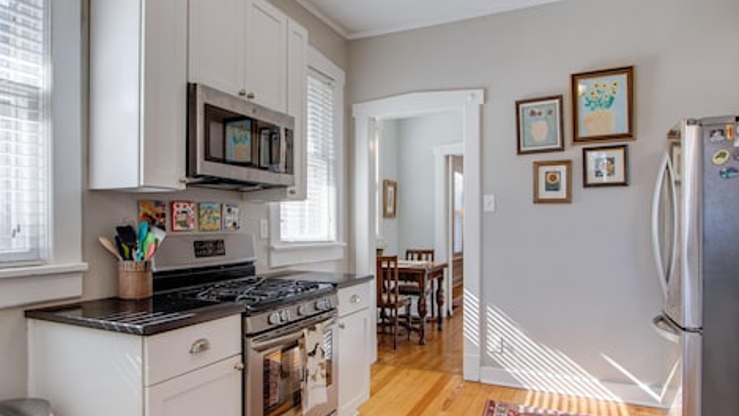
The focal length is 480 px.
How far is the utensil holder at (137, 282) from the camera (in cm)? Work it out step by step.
Edges: (134, 260), (134, 299)
Real size ≈ 16.4 cm
Size in pixels = 299 − 260 = 39 px
Distance from the camera = focal length × real size ÷ size in pixels = 480 × 16.4 ÷ 39 = 201.8 cm
